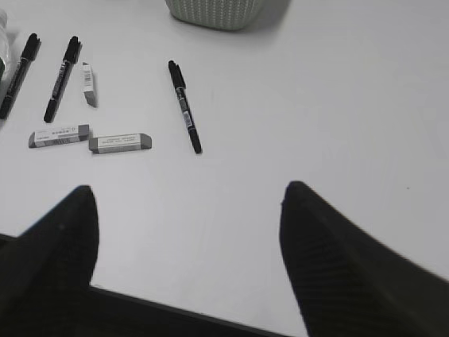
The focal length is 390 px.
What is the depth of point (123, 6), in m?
0.56
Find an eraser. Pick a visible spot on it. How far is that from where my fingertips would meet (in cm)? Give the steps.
Where the fingertips would meet: pixel (192, 212), depth ≈ 12.1 cm
Eraser: pixel (126, 142), depth ≈ 40.5 cm
Forward = object depth - fingertip depth = 40.5 - 12.1 = 28.4 cm
Right of the fingertips ≈ -7.1 cm
Down from the fingertips ≈ -1.3 cm
Total distance = sqrt(forward^2 + right^2 + down^2) = sqrt(28.4^2 + (-7.1)^2 + (-1.3)^2) = 29.3 cm
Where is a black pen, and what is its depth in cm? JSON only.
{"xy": [179, 84], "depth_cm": 45.8}
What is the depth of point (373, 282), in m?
0.07
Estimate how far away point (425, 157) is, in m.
0.41
